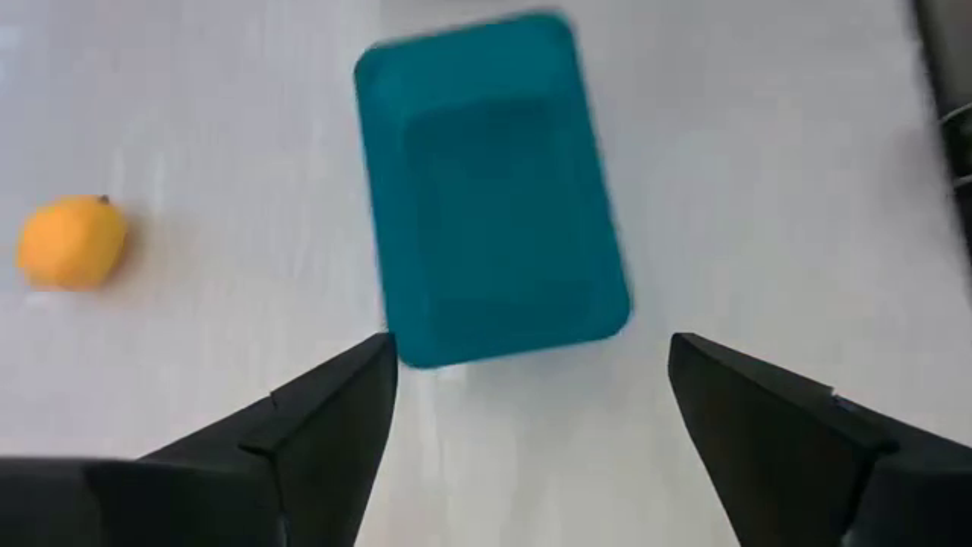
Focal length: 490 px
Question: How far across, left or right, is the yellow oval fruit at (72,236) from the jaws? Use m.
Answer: From here, 0.269 m to the left.

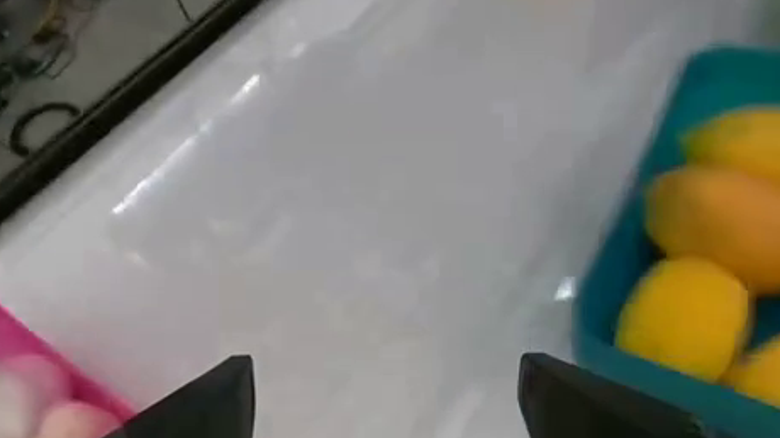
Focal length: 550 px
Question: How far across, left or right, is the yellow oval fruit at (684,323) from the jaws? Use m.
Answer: From here, 0.129 m to the right.

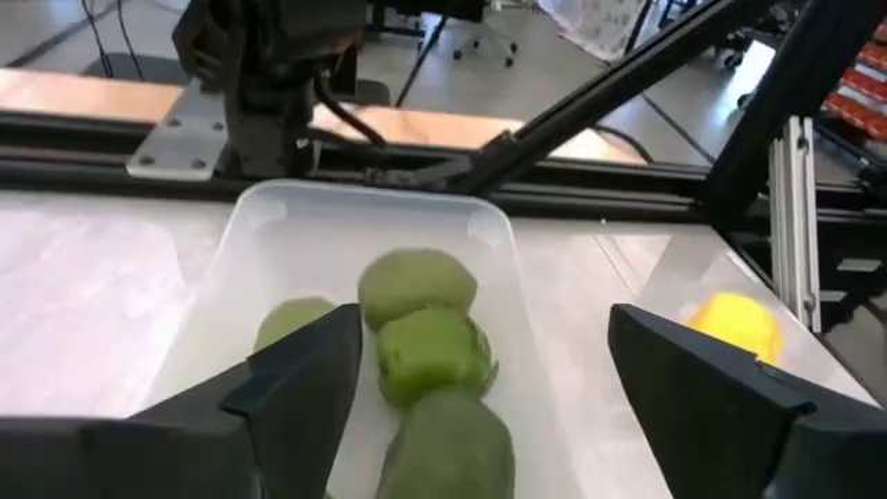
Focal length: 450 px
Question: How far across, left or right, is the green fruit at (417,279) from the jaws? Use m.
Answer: From here, 0.025 m to the left.

